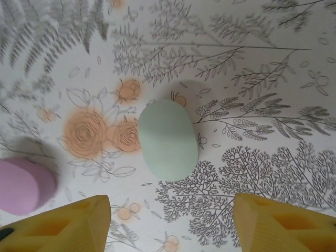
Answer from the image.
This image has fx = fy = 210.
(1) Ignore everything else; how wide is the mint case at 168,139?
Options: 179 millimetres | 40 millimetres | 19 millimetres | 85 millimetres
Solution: 40 millimetres
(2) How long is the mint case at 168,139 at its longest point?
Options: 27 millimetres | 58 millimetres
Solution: 58 millimetres
